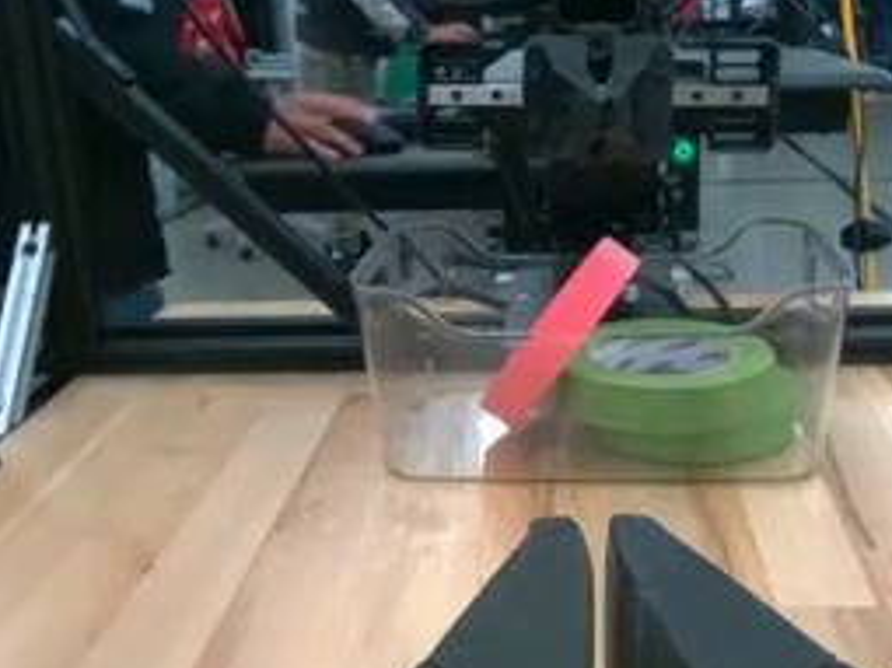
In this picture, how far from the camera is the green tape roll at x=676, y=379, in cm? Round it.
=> The green tape roll at x=676, y=379 appears at a camera distance of 58 centimeters.
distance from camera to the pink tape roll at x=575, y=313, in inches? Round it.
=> The range from the camera to the pink tape roll at x=575, y=313 is 22 inches.
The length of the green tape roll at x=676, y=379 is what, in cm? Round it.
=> The longest side of the green tape roll at x=676, y=379 is approximately 12 centimeters.
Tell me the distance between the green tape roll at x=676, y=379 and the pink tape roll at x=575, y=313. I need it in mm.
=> The Euclidean distance from the green tape roll at x=676, y=379 to the pink tape roll at x=575, y=313 measures 63 millimeters.
